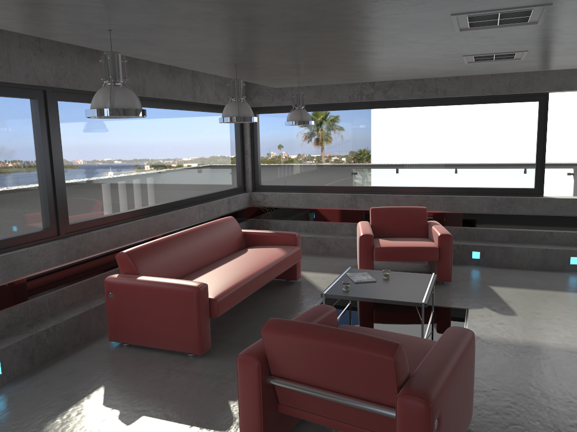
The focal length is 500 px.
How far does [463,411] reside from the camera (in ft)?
9.70

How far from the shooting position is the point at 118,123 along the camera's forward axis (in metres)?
5.87

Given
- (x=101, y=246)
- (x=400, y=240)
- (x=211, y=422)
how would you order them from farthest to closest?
(x=400, y=240), (x=101, y=246), (x=211, y=422)

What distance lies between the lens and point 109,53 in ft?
10.5

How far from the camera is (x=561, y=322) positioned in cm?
506

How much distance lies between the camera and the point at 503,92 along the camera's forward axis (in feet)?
23.6

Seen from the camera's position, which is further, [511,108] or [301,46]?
[511,108]

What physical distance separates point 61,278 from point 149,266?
899mm

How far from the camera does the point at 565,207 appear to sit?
713 centimetres

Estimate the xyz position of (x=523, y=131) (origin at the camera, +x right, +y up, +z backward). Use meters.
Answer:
(3.46, 1.24, -7.34)

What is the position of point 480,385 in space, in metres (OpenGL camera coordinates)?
(1.47, -1.30, -3.83)

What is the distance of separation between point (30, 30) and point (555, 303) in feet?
18.6

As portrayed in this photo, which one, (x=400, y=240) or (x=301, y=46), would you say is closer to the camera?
(x=301, y=46)

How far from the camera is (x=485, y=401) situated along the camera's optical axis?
3602mm

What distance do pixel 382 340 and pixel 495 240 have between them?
565 cm

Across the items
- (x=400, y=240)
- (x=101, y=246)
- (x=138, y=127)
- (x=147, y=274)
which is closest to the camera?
(x=147, y=274)

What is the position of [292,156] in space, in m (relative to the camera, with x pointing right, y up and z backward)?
(0.06, 1.04, -8.71)

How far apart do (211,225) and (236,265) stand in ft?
2.69

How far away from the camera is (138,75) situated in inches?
235

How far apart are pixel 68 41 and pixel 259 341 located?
8.28ft

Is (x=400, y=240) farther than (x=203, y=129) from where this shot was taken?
No

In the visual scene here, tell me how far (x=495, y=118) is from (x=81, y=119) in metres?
5.72

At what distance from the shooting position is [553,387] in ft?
12.4
